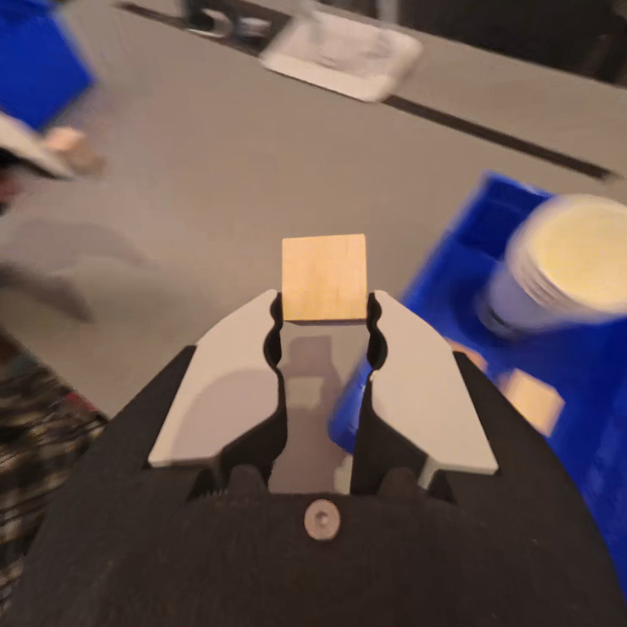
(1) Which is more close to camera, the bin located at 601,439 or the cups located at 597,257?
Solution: The cups.
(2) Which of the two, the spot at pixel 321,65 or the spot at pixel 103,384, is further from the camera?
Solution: The spot at pixel 321,65.
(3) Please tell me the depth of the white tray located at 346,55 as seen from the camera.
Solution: 49.5 cm.
